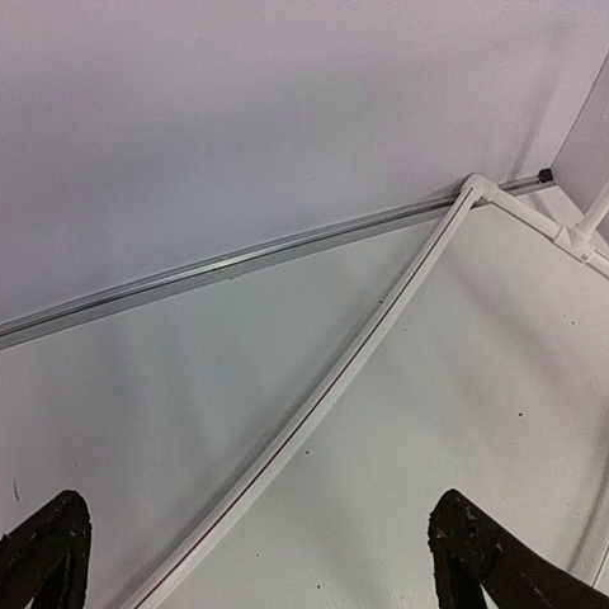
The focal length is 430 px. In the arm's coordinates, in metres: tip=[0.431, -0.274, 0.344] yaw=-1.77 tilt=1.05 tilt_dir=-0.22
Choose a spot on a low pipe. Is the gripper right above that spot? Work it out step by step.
Low pipe: pixel (377, 324)
Going straight down, the gripper lands at: (252, 549)
Offset right in the image ≈ 0.144 m
Offset up in the image ≈ 0.246 m
Image right, in the arm's axes = (cos(yaw), sin(yaw)) = (cos(-1.77), sin(-1.77)) = (-0.198, -0.980)
Image up, in the arm's axes = (-sin(yaw), cos(yaw)) = (0.980, -0.198)
Move = offset right × image right + offset up × image up = 0.144 × (-0.198, -0.980) + 0.246 × (0.980, -0.198) = (0.213, -0.190) m
Target = tip + move = (0.431, -0.274) + (0.213, -0.190) = (0.644, -0.464) m
Length of the move = √(0.213² + (-0.190)²) = 0.285 m
Lined up (within 0.02 m)? 0.285 ≥ 0.02, so no
